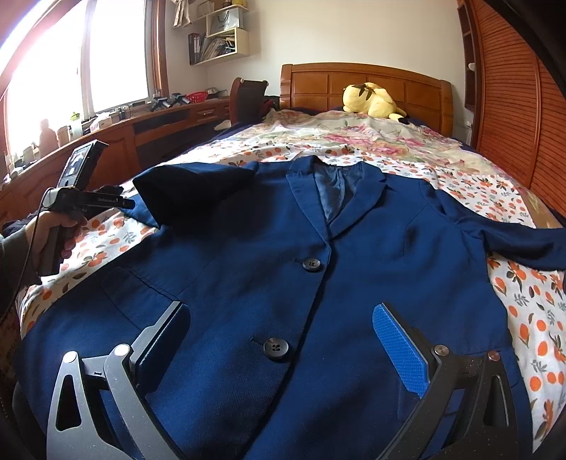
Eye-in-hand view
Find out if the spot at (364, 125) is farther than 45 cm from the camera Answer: yes
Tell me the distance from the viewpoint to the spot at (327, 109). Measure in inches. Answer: The spot at (327, 109) sits about 57.4 in away.
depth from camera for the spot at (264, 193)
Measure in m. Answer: Looks like 0.372 m.
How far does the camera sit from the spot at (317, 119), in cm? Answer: About 125.6 cm from the camera.
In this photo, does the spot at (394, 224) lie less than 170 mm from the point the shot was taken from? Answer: no
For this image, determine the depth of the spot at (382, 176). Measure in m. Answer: It's about 0.415 m away.
